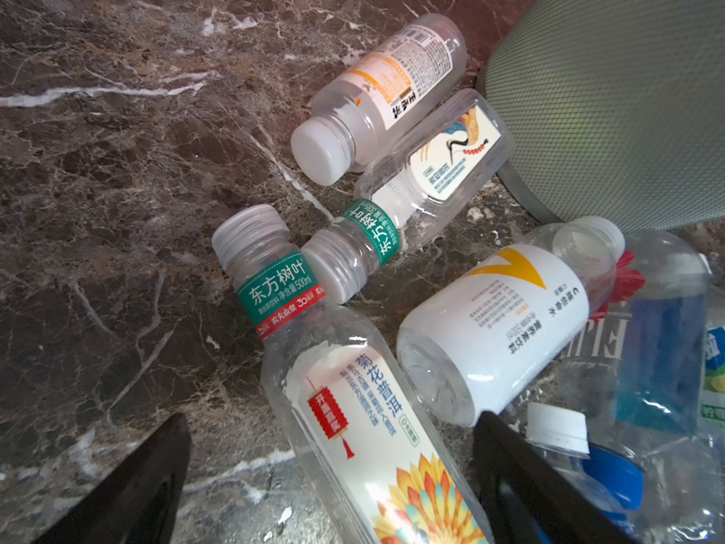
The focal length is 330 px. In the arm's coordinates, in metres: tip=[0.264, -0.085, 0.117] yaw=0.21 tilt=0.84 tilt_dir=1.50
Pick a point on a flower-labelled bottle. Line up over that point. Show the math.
Flower-labelled bottle: pixel (366, 441)
Where the gripper would land: (290, 409)
Offset right in the image ~ 0.032 m
Offset up in the image ~ -0.012 m
Image right, in the arm's axes = (cos(yaw), sin(yaw)) = (cos(0.21), sin(0.21)) = (0.978, 0.208)
Image up, in the arm's axes = (-sin(yaw), cos(yaw)) = (-0.208, 0.978)
Move = offset right * image right + offset up * image up = 0.032 * (0.978, 0.208) + (-0.012) * (-0.208, 0.978) = (0.034, -0.005) m
New position = tip + move = (0.264, -0.085) + (0.034, -0.005) = (0.298, -0.090) m
Distance to move = sqrt(0.034**2 + (-0.005)**2) = 0.034 m
Lined up before the move (within 0.02 m)? 0.034 >= 0.02, so no
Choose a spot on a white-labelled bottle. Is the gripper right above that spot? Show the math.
White-labelled bottle: pixel (388, 90)
Where the gripper would land: (290, 409)
Offset right in the image ~ 0.055 m
Offset up in the image ~ 0.169 m
Image right, in the arm's axes = (cos(yaw), sin(yaw)) = (cos(0.21), sin(0.21)) = (0.978, 0.208)
Image up, in the arm's axes = (-sin(yaw), cos(yaw)) = (-0.208, 0.978)
Move = offset right * image right + offset up * image up = 0.055 * (0.978, 0.208) + 0.169 * (-0.208, 0.978) = (0.019, 0.177) m
New position = tip + move = (0.264, -0.085) + (0.019, 0.177) = (0.283, 0.092) m
Distance to move = sqrt(0.019**2 + 0.177**2) = 0.178 m
Lined up (within 0.02 m)? 0.178 >= 0.02, so no
